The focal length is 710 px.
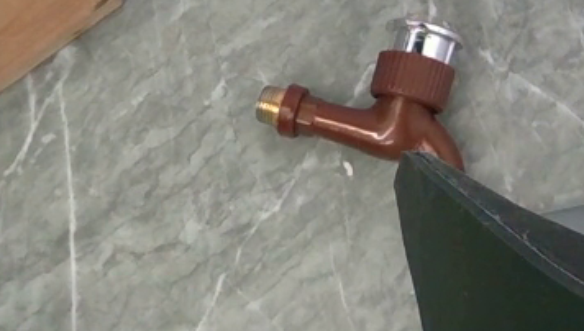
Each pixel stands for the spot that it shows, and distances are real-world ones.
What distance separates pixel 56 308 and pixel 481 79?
0.253 meters

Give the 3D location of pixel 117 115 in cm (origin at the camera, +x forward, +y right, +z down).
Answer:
(40.3, -10.1, -2.9)

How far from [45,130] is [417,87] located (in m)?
0.216

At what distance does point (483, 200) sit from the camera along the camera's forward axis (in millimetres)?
115

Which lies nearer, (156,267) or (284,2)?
(156,267)

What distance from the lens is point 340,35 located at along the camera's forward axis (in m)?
0.390

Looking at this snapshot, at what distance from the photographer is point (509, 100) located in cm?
36.5

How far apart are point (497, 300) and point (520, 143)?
27.2 cm

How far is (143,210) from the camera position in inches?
15.22

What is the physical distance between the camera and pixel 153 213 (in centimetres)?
38.5

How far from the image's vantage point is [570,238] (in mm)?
102

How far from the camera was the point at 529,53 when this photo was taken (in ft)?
1.210

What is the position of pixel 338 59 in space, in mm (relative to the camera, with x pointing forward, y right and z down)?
(387, 25, -58)

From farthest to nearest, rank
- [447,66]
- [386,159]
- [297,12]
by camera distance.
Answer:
[297,12]
[386,159]
[447,66]

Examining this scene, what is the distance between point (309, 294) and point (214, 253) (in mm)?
53

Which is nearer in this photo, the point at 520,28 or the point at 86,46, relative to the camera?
the point at 520,28

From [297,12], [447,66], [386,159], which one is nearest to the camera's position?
[447,66]

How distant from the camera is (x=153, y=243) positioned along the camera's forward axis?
0.381m

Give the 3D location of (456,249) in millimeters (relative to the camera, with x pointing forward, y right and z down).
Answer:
(118, 25, 13)

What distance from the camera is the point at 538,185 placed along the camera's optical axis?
13.90 inches

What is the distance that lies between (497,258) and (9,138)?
1.214 feet

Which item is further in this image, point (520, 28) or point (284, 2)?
point (284, 2)

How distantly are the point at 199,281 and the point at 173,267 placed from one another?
0.016m
